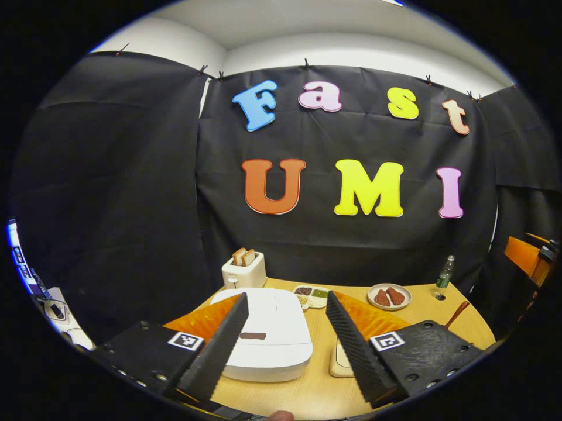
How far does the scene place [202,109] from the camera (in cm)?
85.0

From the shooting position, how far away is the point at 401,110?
65.2 centimetres

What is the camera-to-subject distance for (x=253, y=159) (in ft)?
2.84

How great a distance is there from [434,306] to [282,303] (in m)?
0.60

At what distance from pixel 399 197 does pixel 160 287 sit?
1.22 metres

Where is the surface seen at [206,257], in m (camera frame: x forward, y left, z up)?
(0.932, 0.410, -0.288)

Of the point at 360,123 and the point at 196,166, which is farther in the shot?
the point at 196,166

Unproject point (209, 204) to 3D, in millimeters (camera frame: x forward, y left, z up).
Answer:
(902, 362, 33)

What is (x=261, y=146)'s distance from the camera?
854 millimetres

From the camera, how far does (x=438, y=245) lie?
671 mm

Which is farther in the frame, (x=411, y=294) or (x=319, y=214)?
(x=319, y=214)

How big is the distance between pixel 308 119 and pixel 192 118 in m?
0.60

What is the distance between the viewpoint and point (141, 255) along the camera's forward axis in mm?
625

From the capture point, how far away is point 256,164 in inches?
33.95

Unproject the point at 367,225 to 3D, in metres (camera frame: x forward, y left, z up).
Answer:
(0.774, -0.391, -0.079)

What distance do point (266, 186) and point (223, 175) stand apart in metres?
0.23

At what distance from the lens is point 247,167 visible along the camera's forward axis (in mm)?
870

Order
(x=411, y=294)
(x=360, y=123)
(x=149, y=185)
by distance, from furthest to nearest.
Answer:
1. (x=360, y=123)
2. (x=149, y=185)
3. (x=411, y=294)

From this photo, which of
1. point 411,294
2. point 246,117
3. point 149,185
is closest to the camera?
point 411,294

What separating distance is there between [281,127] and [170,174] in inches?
22.97

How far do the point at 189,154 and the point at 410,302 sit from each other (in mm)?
1234

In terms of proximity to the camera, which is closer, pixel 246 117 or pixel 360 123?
pixel 360 123

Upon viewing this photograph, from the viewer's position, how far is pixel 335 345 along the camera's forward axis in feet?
1.18
